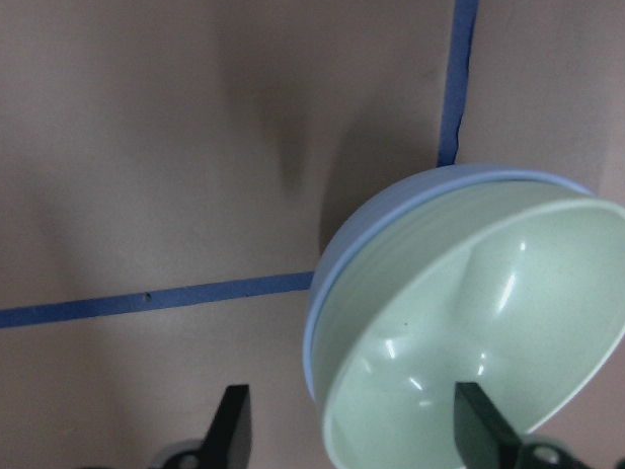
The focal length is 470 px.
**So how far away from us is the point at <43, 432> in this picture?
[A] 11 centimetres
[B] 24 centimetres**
B

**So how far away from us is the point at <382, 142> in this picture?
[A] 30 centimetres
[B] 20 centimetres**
B

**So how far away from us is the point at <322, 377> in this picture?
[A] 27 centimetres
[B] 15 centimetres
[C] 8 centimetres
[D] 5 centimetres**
B

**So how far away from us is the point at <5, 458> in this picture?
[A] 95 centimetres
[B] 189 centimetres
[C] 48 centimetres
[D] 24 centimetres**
D

